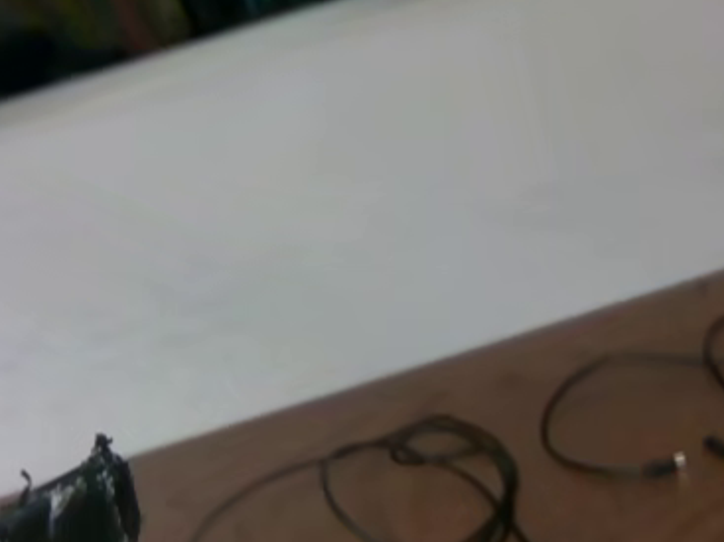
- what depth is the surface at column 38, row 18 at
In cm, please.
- 73.4 cm
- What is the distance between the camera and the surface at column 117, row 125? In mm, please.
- 609 mm
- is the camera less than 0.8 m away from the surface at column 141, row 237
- Yes
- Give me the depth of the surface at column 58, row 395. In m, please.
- 0.700 m
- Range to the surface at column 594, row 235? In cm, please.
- 64.6 cm
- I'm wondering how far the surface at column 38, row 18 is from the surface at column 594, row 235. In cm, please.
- 63.9 cm
